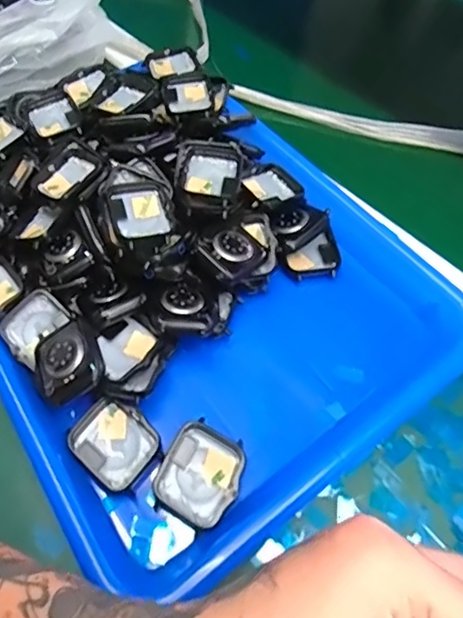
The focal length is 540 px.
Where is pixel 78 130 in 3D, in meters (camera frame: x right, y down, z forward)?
(-0.107, -0.125, 0.354)

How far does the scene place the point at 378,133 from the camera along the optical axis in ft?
1.469

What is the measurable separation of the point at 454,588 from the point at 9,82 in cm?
41.7

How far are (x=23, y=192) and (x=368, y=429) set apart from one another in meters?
0.249

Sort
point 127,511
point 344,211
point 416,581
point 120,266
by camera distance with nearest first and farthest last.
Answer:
point 416,581 → point 127,511 → point 120,266 → point 344,211

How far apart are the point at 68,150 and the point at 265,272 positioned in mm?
156

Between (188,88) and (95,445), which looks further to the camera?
(188,88)

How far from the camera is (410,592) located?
18.7cm

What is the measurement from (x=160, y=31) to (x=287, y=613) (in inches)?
22.79

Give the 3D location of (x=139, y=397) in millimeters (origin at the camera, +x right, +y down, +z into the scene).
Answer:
(-51, 45, 303)

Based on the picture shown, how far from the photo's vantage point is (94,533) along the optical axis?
0.298m

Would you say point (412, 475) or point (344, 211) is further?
point (344, 211)

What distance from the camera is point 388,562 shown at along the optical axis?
0.188m

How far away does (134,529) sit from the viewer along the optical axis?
296mm

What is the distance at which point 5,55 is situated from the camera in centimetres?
37.9

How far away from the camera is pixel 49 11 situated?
1.246 feet

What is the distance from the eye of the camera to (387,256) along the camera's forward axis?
363mm

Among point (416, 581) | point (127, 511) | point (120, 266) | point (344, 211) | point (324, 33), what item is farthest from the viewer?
point (324, 33)

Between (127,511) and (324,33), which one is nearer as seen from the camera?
(127,511)

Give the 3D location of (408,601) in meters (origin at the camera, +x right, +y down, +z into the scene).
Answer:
(0.049, 0.081, 0.186)

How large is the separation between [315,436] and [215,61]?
4.289 feet

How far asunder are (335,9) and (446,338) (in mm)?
2394

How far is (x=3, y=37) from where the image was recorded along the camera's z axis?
365mm
